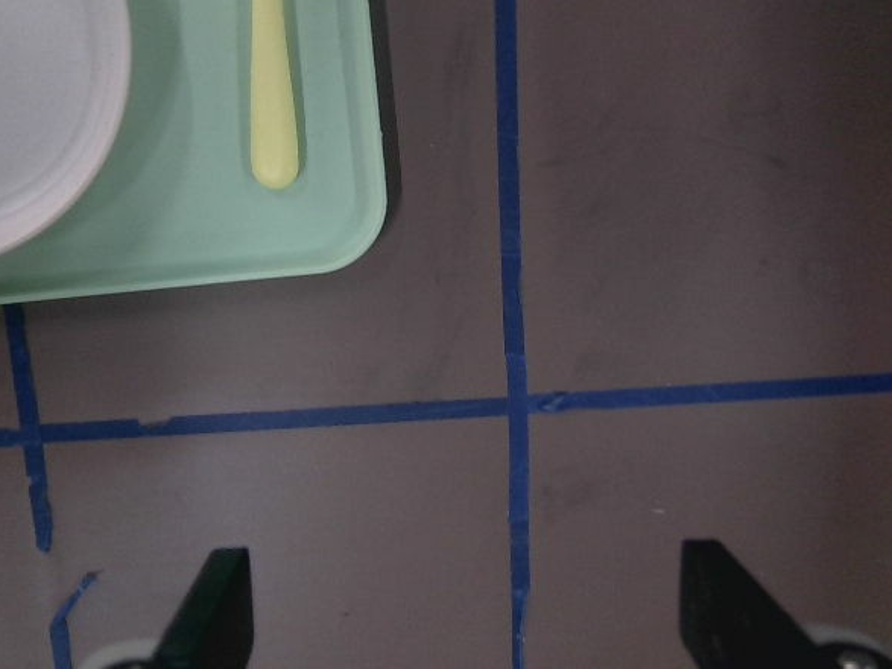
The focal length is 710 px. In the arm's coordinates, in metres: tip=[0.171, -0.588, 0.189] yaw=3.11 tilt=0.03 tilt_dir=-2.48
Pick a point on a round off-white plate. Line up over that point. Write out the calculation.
Round off-white plate: at (32, 41)
Spot straight below the gripper: (427, 390)
Gap right in the image ≈ -0.175 m
Gap up in the image ≈ 0.167 m
Image right, in the arm's axes = (cos(yaw), sin(yaw)) = (cos(3.11), sin(3.11)) = (-1.000, 0.032)
Image up, in the arm's axes = (-sin(yaw), cos(yaw)) = (-0.032, -1.000)
Move = gap right × image right + gap up × image up = -0.175 × (-1.000, 0.032) + 0.167 × (-0.032, -1.000) = (0.170, -0.173) m
New position = tip + move = (0.171, -0.588) + (0.170, -0.173) = (0.341, -0.761) m
Distance to move = √(0.170² + (-0.173)²) = 0.243 m
Already lined up (within 0.02 m)? 0.243 ≥ 0.02, so no
